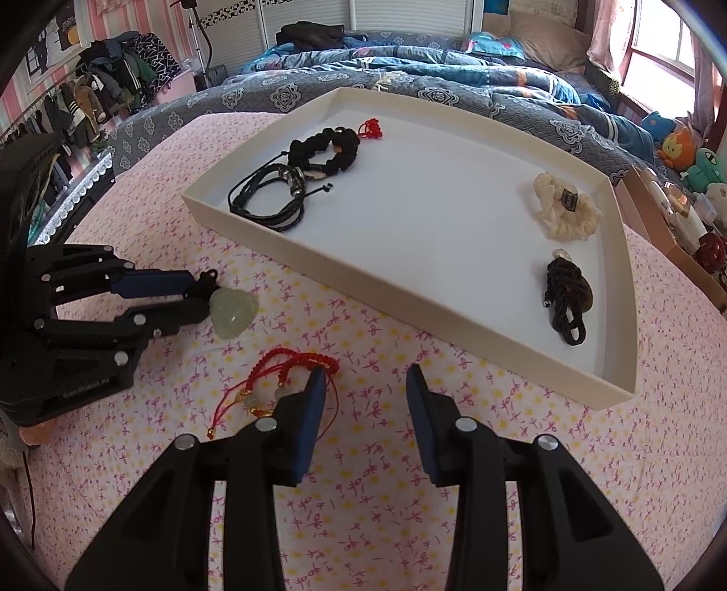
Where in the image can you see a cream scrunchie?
[564, 212]

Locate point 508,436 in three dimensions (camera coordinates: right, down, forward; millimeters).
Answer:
(75, 71, 119)

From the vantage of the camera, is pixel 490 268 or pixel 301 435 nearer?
pixel 301 435

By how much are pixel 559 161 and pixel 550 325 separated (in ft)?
0.630

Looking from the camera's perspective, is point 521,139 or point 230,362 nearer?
point 230,362

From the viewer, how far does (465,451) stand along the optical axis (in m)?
0.069

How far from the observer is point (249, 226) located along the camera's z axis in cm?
15.2

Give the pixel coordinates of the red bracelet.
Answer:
(287,364)

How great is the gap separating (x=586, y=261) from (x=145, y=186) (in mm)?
473

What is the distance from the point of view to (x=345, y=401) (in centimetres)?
13.3

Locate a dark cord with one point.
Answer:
(566, 298)

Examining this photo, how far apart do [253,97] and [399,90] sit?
35.9 centimetres

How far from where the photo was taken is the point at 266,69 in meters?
1.144

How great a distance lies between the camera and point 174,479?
0.161ft

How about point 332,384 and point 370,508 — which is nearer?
point 370,508

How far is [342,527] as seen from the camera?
0.100m

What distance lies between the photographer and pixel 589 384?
0.103 metres

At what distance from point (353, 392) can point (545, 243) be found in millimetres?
176

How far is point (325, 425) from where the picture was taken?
0.417ft

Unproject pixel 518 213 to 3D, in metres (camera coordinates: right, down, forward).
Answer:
(0.124, -0.069, 0.195)
